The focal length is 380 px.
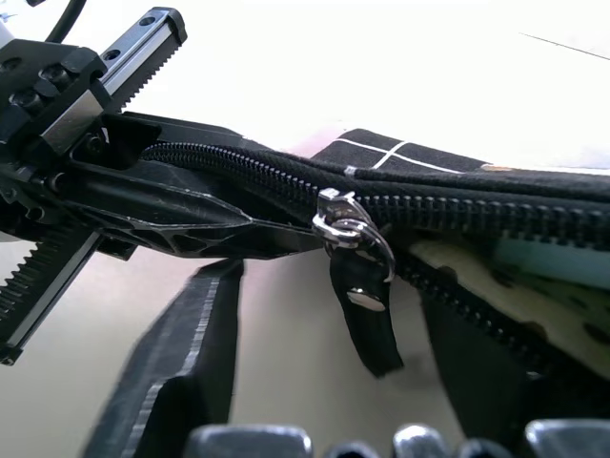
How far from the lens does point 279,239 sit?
8.4 centimetres

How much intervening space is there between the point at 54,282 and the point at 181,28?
0.294 ft

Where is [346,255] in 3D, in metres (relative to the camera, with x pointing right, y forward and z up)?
(0.009, 0.072, -0.005)

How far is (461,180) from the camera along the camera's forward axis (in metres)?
0.06

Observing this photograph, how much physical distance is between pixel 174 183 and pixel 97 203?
21 mm

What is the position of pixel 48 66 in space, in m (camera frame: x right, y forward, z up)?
(-0.066, 0.096, 0.042)

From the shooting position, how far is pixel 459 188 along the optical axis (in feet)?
0.20

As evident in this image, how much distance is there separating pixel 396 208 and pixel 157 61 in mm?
99

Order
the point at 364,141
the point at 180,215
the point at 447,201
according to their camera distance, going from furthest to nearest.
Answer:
the point at 364,141 > the point at 180,215 > the point at 447,201

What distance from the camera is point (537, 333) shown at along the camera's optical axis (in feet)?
0.20

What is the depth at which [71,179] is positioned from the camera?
9.7 centimetres

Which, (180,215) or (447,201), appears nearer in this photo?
(447,201)

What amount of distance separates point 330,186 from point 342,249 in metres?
0.01

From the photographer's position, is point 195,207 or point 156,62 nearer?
point 195,207

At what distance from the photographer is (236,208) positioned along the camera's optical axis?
0.08 metres

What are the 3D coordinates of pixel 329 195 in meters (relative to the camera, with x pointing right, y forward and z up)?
(0.005, 0.070, 0.006)

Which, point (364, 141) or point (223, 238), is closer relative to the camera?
point (223, 238)

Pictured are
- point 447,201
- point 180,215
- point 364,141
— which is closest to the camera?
point 447,201

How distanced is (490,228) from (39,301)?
4.25 inches

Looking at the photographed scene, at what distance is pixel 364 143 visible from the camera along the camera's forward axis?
0.12m

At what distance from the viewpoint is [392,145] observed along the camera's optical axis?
0.12 m

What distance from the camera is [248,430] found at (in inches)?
2.14

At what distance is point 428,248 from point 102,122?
98 mm
